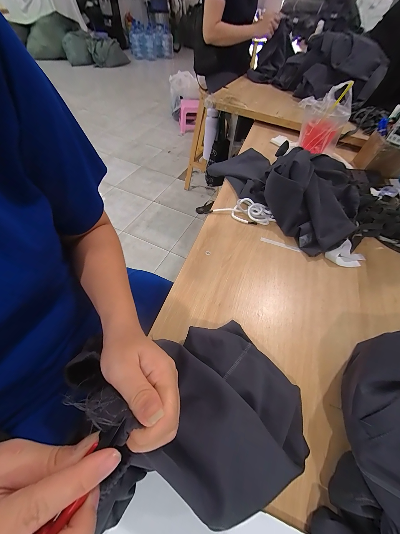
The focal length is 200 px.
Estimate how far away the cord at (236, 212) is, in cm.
51.3
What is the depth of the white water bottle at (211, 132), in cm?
113.2
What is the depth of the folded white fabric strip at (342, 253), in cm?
44.8
